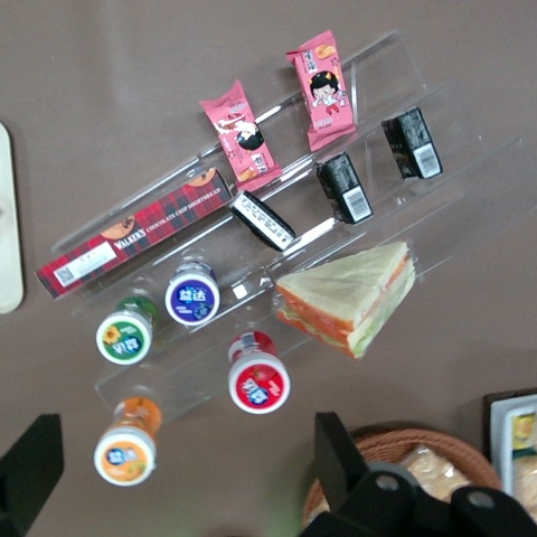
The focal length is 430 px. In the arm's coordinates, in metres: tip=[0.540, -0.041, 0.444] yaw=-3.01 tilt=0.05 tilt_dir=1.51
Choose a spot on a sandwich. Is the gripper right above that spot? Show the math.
Sandwich: pixel (340, 301)
Spot straight below the gripper: (216, 252)
Offset right in the image ≈ 0.111 m
Offset up in the image ≈ -0.018 m
Image right, in the arm's axes = (cos(yaw), sin(yaw)) = (cos(-3.01), sin(-3.01)) = (-0.991, -0.131)
Image up, in the arm's axes = (-sin(yaw), cos(yaw)) = (0.131, -0.991)
Move = offset right · image right + offset up · image up = 0.111 · (-0.991, -0.131) + (-0.018) · (0.131, -0.991) = (-0.112, 0.003) m
Goal = tip + move = (0.540, -0.041) + (-0.112, 0.003) = (0.428, -0.038) m
Distance to move = √((-0.112)² + 0.003²) = 0.112 m
Lined up (within 0.02 m)? 0.112 ≥ 0.02, so no
